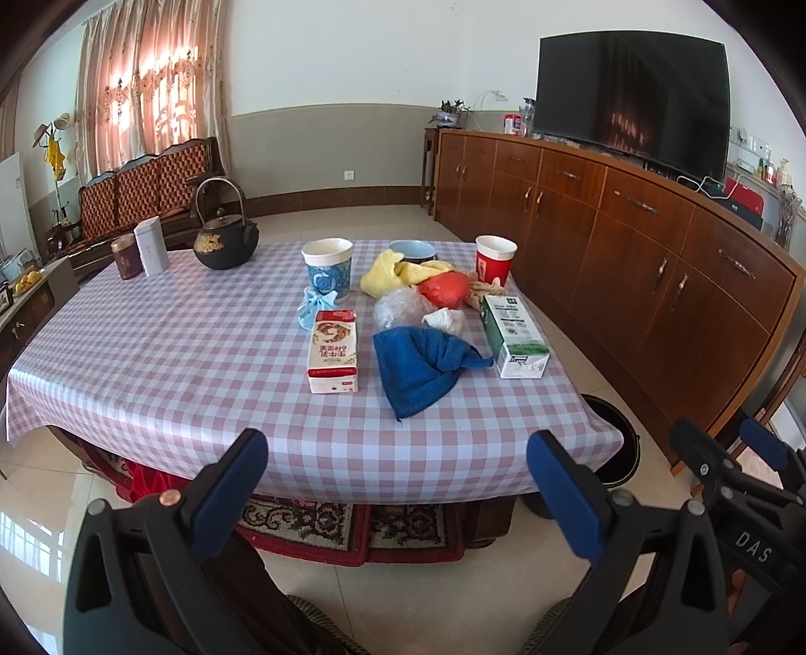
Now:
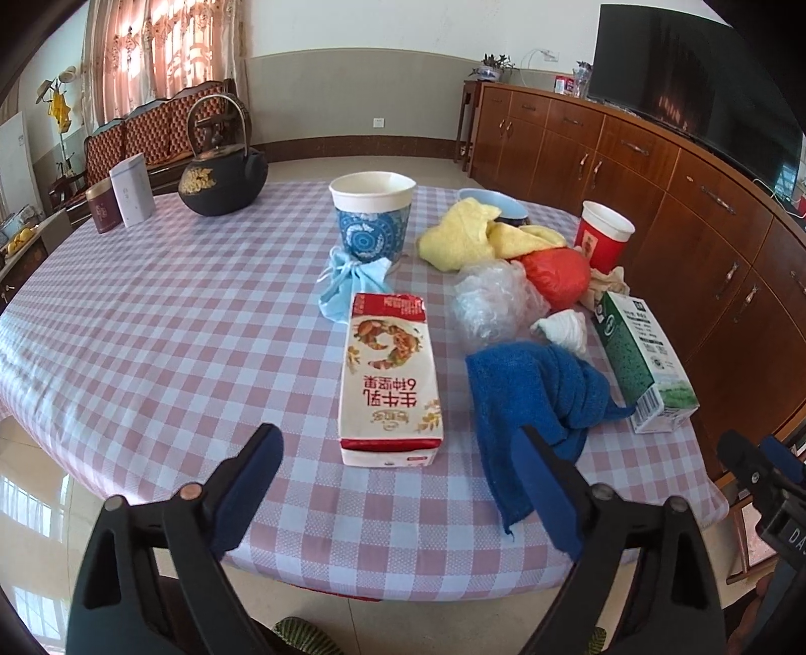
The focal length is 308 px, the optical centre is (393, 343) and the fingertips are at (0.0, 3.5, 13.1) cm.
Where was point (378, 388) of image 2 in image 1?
[327, 350]
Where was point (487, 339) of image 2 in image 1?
[389, 328]
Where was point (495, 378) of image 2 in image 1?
[387, 342]
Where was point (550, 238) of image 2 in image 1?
[441, 267]
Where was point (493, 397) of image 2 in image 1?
[386, 352]
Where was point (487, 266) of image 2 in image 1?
[395, 290]
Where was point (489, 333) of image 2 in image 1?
[390, 325]
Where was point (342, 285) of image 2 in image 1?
[311, 308]
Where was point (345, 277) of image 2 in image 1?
[313, 304]
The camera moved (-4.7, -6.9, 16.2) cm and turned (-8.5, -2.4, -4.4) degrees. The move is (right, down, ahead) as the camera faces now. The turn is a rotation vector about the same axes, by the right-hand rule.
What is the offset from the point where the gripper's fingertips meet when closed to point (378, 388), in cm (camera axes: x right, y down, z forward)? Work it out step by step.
In image 1: (327, 350)
Lens distortion: small
Without the rotation = (327, 350) rotated by (8.5, 2.4, 4.4) degrees = (341, 300)
Disparity in y = 300 - 388 = -88 px
Pixels from centre = 300 - 343 = -43 px
Depth = (focal length * move down - pixels from centre * move ahead) / disparity = (308 * (-6.9) - (-43) * 16.2) / (-88) = (-2125.2 - (-696.6)) / (-88) = -1428.6 / (-88) = 16.2 cm
Right of the camera = (x - centre x) * depth / focal length = (378 - 393) * 16.2 / 308 = -0.8 cm
Down from the camera = (y - centre y) * depth / focal length = (388 - 343) * 16.2 / 308 = 2.4 cm
From the fingertips = (right, down, depth) - fingertips = (-0.8, 2.4, 16.2) - (0.0, 3.5, 13.1) = (-0.8, -1.1, 3.1) cm
Between the fingers? no
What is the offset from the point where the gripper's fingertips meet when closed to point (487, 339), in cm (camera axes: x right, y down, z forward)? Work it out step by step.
In image 1: (389, 328)
Lens distortion: small
Without the rotation = (389, 328) rotated by (8.5, 2.4, 4.4) degrees = (405, 282)
Disparity in x = 405 - 487 = -82 px
Pixels from centre = 405 - 393 = 12 px
Depth = (focal length * move right - pixels from centre * move ahead) / disparity = (308 * (-4.7) - 12 * 16.2) / (-82) = (-1447.6 - 194.4) / (-82) = -1642 / (-82) = 20.0 cm
Right of the camera ~ 6.3 cm
Down from the camera ~ -0.2 cm
From the fingertips = (right, down, depth) - fingertips = (6.3, -0.2, 20.0) - (0.0, 3.5, 13.1) = (6.3, -3.7, 6.9) cm
Between the fingers? no
